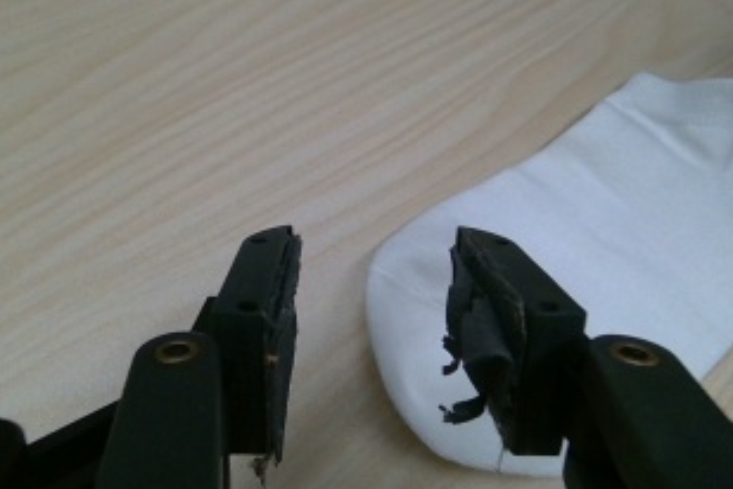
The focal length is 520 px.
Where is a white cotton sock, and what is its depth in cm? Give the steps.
Pixel: (670, 207)
Opposite edges: (545, 149), (696, 376)
Size in pixels = √((696 - 545)² + (376 - 149)²) = 273 px
Physical size ≈ 8.3 cm
Distance from the camera = focal length × physical size / size in pixels = 520 × 8.3 / 273 = 15.8 cm
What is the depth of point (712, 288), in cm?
15.6
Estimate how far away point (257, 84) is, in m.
0.186
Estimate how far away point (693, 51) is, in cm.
21.8
